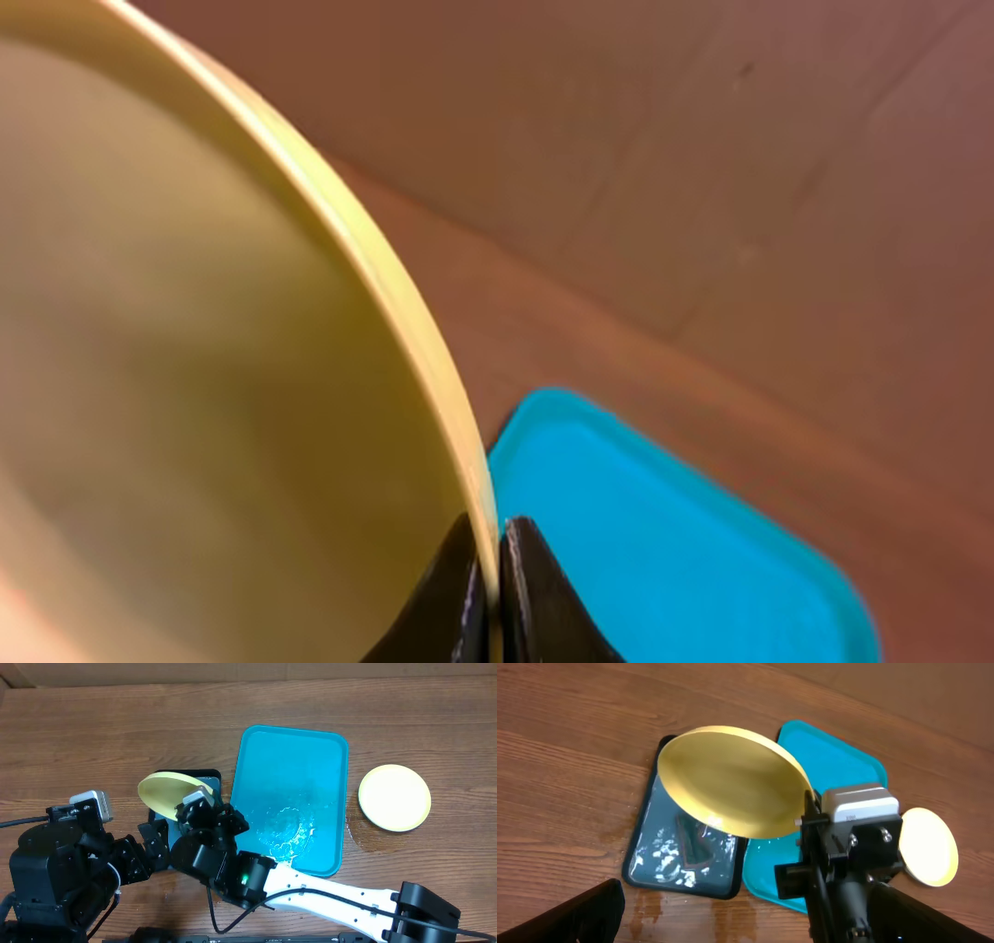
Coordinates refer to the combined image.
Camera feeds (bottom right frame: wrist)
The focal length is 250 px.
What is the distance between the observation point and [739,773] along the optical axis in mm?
286

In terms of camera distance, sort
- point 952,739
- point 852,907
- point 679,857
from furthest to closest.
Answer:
1. point 952,739
2. point 679,857
3. point 852,907

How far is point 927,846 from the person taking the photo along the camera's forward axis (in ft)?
1.986

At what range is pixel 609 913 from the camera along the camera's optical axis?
8.6 centimetres

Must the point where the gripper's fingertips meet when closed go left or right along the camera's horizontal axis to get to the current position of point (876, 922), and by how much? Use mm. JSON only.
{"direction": "right", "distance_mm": 48}

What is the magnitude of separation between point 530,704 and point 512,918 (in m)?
0.352

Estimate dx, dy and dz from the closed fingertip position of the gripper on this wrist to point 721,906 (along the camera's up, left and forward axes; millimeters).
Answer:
(-145, 43, 341)

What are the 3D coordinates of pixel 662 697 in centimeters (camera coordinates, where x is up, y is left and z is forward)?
(22.3, 17.7, 52.7)

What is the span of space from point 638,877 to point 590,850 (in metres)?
0.086

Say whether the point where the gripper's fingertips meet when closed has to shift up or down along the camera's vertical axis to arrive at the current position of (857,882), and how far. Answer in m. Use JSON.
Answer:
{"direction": "down", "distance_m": 0.029}

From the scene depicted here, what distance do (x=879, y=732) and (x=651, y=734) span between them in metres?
0.603

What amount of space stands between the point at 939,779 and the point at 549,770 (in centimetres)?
94.6

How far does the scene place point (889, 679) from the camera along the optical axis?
0.776 meters

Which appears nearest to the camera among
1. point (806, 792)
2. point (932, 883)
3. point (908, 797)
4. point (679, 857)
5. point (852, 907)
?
point (852, 907)

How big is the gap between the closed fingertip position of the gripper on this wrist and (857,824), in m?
0.095

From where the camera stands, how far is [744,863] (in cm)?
47.0

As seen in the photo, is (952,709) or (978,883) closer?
(978,883)

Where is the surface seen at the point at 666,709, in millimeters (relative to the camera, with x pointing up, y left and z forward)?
(197, 166, 523)

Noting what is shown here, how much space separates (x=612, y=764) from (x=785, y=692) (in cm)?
44.4

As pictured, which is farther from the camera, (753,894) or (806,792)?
(753,894)

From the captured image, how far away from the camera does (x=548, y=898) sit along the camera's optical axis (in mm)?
366

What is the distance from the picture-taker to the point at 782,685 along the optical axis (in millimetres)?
647

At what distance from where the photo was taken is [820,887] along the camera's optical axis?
0.197 m

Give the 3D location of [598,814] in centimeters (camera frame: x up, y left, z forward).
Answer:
(-1.7, 24.8, 42.2)

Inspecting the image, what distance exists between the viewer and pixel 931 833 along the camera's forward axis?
61.9 centimetres

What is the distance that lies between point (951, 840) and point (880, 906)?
716mm

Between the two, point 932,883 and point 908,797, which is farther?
point 908,797
